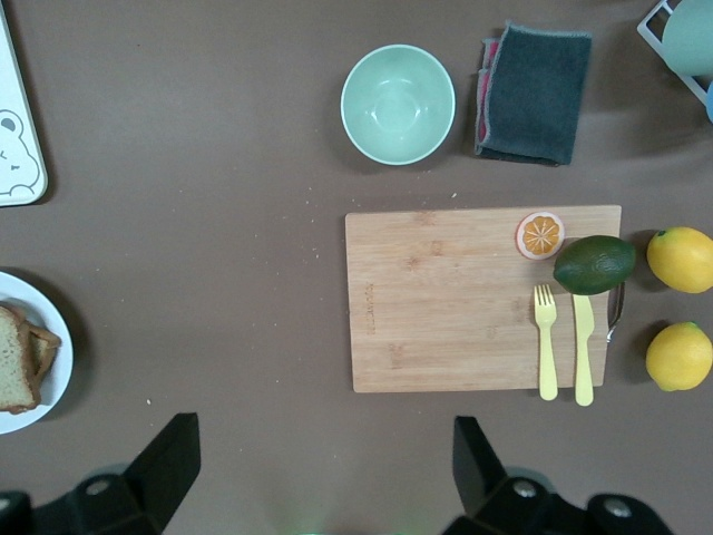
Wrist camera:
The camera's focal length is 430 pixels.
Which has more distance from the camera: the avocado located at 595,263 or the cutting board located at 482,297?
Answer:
cutting board
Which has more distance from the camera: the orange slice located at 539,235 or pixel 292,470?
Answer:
pixel 292,470
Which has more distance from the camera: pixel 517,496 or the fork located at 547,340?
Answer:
fork located at 547,340
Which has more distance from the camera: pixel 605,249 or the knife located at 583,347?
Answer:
knife located at 583,347
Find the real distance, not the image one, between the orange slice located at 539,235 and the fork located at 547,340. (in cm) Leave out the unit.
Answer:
13.6
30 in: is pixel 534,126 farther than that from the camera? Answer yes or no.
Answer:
no
